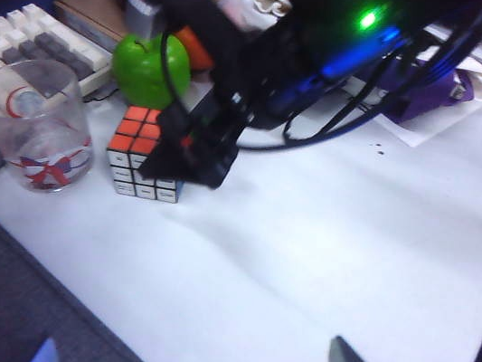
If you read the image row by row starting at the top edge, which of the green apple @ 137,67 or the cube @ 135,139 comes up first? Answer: the green apple
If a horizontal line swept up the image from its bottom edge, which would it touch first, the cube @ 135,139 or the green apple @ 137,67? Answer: the cube
